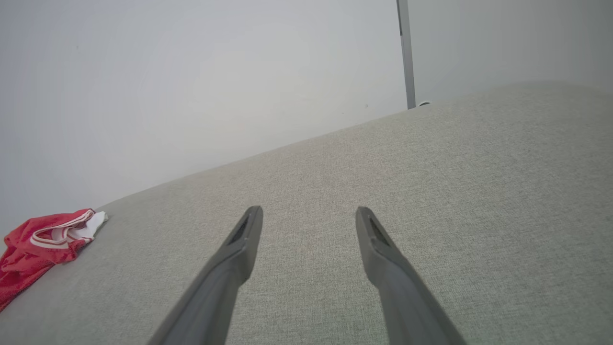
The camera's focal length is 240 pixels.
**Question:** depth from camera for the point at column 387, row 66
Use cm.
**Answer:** approx. 58.3 cm

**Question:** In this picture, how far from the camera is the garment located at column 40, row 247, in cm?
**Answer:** approx. 34.8 cm

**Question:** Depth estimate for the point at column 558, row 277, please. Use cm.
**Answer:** approx. 14.8 cm

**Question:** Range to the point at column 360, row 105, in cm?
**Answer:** approx. 63.4 cm

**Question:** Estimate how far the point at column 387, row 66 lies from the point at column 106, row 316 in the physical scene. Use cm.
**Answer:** approx. 68.0 cm

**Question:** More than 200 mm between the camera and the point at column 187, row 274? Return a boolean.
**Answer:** true

